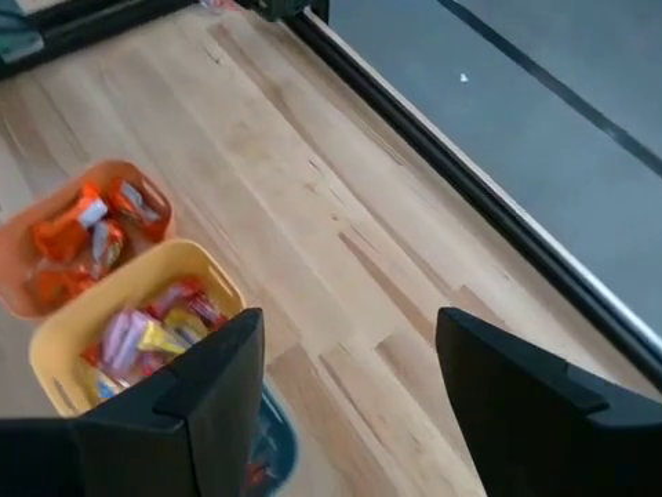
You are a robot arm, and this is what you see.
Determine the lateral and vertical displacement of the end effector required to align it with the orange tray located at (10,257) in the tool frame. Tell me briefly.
It's 0.287 m to the left and 0.092 m down.

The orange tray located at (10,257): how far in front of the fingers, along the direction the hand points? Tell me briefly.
Something like 0.278 m.

